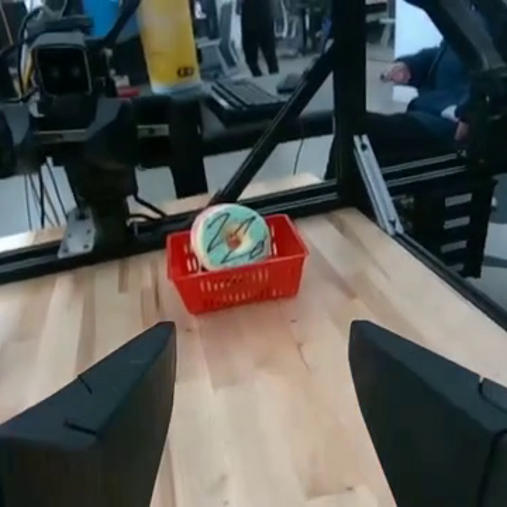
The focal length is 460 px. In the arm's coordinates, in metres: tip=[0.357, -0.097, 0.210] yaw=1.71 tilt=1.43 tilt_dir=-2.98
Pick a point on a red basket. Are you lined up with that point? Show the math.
Red basket: pixel (237, 275)
Where the gripper would land if lowered vertically: below the image
Error right in the image ≈ -0.024 m
Error up in the image ≈ 0.333 m
Image right, in the arm's axes = (cos(yaw), sin(yaw)) = (cos(1.71), sin(1.71)) = (-0.139, 0.990)
Image up, in the arm's axes = (-sin(yaw), cos(yaw)) = (-0.990, -0.139)
Move = error right × image right + error up × image up = -0.024 × (-0.139, 0.990) + 0.333 × (-0.990, -0.139) = (-0.326, -0.070) m
Target = tip + move = (0.357, -0.097) + (-0.326, -0.070) = (0.031, -0.167) m
Length of the move = √((-0.326)² + (-0.070)²) = 0.333 m
Lined up (within 0.02 m)? 0.333 ≥ 0.02, so no
